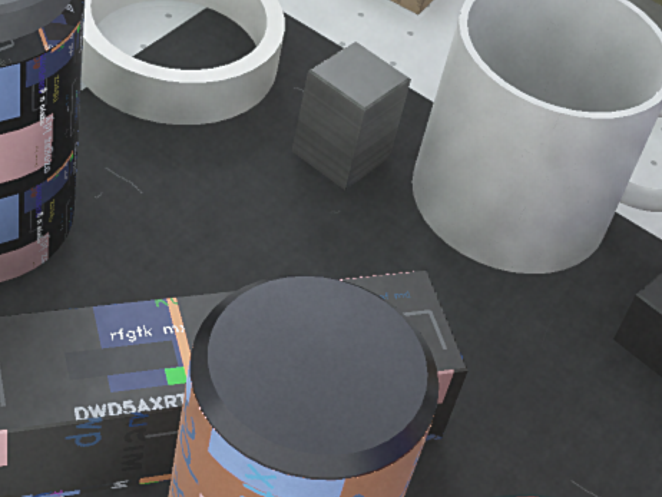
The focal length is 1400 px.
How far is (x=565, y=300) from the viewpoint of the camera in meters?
0.563

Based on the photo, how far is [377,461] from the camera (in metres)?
0.352

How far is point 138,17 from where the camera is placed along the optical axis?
63.7cm

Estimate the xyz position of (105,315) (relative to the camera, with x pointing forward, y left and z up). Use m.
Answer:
(0.466, 0.074, -0.022)

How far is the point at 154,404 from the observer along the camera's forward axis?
17.55 inches

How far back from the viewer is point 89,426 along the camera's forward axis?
440mm

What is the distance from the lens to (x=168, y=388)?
45.1 cm

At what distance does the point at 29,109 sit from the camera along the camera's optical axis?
0.460 metres

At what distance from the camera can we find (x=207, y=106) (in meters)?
0.590

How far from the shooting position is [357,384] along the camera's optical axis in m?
0.363

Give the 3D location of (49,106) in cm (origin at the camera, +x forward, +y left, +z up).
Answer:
(46.7, 9.3, 4.7)

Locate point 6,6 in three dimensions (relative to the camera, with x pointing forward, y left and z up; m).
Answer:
(0.429, 0.099, 0.074)
